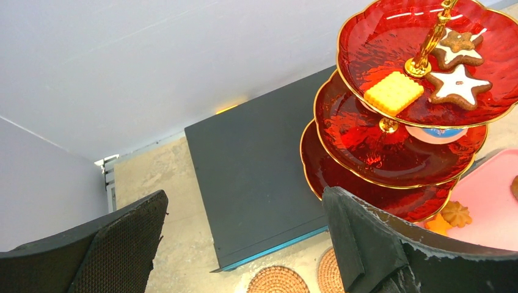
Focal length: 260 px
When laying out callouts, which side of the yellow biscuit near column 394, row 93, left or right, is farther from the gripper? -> Right
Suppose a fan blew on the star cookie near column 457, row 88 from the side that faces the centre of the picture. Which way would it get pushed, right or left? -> Right
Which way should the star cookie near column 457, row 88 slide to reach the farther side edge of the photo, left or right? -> Left
